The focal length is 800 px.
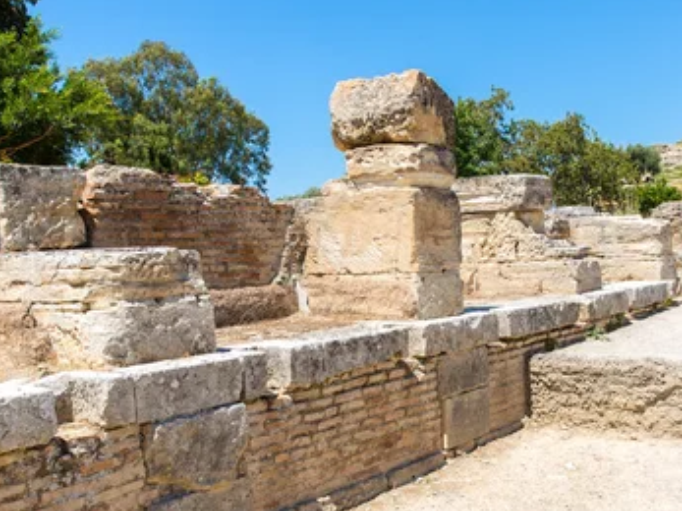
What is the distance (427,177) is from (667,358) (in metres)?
2.32

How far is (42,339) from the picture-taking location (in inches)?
172

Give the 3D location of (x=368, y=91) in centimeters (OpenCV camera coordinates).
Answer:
(22, -126, 622)

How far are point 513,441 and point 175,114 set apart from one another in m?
32.7

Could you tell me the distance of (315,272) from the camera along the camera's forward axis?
6623 millimetres

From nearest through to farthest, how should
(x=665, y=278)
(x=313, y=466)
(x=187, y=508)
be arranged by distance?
(x=187, y=508)
(x=313, y=466)
(x=665, y=278)

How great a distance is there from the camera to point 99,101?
68.4ft

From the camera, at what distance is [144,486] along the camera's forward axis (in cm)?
382

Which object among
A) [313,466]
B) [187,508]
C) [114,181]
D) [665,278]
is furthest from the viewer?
[665,278]

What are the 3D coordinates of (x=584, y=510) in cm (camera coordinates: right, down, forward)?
(146, 153, 457)

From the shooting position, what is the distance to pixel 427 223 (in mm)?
6104

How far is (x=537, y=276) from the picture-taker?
891 cm

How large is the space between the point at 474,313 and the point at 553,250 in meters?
2.88

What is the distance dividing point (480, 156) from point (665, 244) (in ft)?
66.8

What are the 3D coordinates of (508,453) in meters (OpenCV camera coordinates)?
(1.26, 1.49, 5.82)

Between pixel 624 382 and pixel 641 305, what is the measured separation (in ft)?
11.1

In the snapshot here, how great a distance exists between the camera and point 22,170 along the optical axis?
5.26 m

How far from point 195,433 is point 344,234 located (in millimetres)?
2755

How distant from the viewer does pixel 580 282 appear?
8613 mm

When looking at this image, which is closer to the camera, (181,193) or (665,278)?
(181,193)

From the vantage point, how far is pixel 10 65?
19.6 metres

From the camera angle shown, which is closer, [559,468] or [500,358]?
[559,468]

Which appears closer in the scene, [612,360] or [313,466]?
[313,466]
